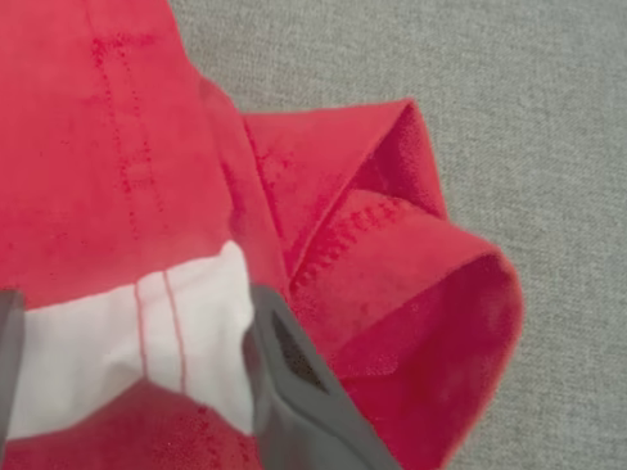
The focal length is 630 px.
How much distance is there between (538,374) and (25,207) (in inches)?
5.36

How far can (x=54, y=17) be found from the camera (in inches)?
5.61

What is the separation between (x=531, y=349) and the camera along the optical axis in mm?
181

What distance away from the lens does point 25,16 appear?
0.142 m

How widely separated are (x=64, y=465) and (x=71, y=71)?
8.3 centimetres

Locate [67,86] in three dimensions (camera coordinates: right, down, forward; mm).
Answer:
(-51, -32, 129)

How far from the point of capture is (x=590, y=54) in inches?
9.32

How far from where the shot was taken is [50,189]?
11.8 cm

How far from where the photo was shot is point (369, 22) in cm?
21.4

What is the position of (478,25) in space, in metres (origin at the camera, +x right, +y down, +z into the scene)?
(0.051, -0.067, 0.228)

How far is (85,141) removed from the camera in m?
0.124

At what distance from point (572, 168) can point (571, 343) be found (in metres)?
0.055

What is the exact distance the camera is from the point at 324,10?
0.211m

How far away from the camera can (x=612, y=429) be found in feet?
0.590

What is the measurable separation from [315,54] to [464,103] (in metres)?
0.047

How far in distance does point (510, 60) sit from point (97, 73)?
0.141 metres

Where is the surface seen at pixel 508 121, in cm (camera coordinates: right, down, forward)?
(5.6, -3.3, 21.3)
